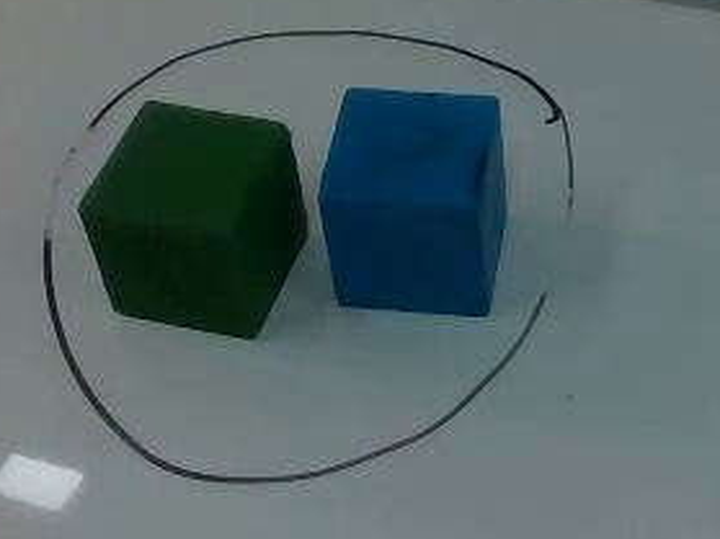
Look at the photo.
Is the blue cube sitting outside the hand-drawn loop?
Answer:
No, it's inside
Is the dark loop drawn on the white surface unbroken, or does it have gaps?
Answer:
It has gaps
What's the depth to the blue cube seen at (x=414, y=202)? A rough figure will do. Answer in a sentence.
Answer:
It's roughly 45 centimeters from the lens.
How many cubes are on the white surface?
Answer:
There are two cubes on the surface.
